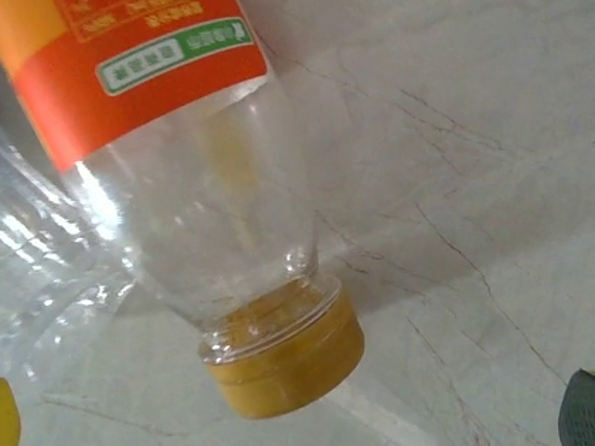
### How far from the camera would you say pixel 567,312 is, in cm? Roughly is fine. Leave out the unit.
15

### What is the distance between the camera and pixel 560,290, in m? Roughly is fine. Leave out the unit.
0.15

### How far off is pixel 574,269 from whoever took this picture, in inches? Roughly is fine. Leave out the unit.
6

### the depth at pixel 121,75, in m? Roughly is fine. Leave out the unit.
0.11

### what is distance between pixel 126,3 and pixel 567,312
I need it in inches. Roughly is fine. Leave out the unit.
5

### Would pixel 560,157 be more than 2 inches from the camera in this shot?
Yes

